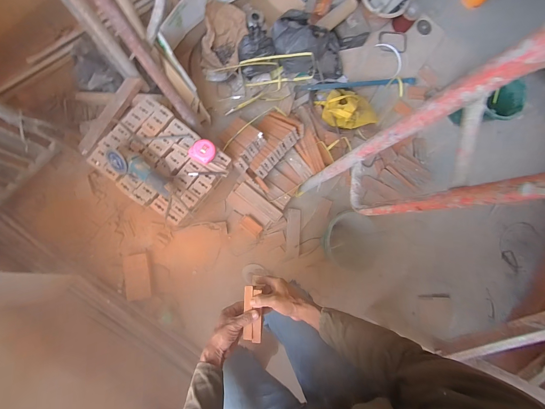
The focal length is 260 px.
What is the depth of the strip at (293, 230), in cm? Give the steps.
Edges: (293, 208), (293, 257)
Real span: about 24.0 cm
Span in pixels = 257 - 208 = 49 px
Distance from the camera = focal length * real span / span in pixels = 260 * 24.0 / 49 = 127.3 cm
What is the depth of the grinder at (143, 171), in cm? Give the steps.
Edges: (105, 154), (171, 188)
Real span: about 27.1 cm
Span in pixels = sqrt((171 - 105)^2 + (188 - 154)^2) = 74 px
Distance from the camera = focal length * real span / span in pixels = 260 * 27.1 / 74 = 95.2 cm
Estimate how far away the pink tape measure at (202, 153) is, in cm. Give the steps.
Edges: (194, 160), (212, 142)
Real span: about 9.9 cm
Span in pixels = sqrt((212 - 194)^2 + (160 - 142)^2) = 25 px
Distance from the camera = focal length * real span / span in pixels = 260 * 9.9 / 25 = 103.0 cm
